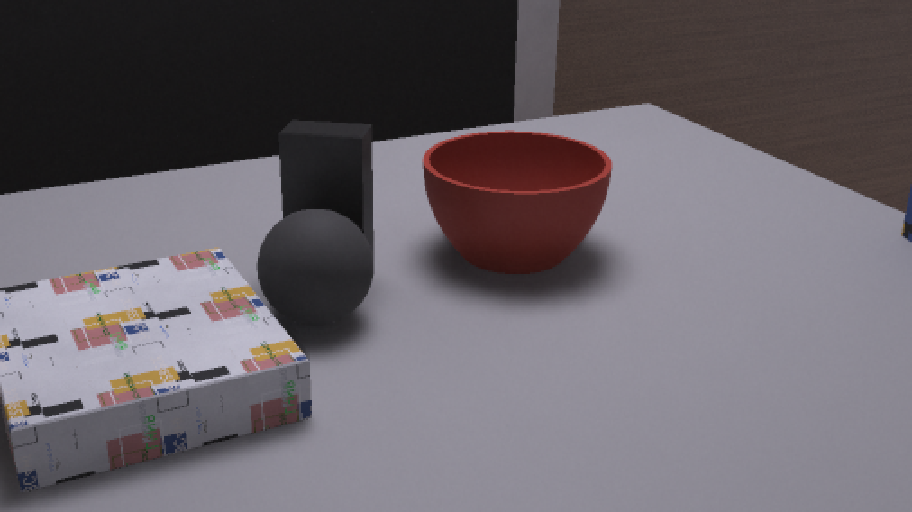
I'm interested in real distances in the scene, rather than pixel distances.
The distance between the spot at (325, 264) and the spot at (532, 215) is 4.5 inches.
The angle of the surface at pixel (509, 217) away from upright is 10°.
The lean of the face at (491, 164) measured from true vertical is 13°.
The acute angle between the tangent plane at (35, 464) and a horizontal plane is 90°.
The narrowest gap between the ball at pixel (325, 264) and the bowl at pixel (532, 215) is 2.1 inches.
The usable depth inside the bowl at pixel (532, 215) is 2.0 inches.
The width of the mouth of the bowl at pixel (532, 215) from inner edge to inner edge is 3.7 inches.
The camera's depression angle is 25°.
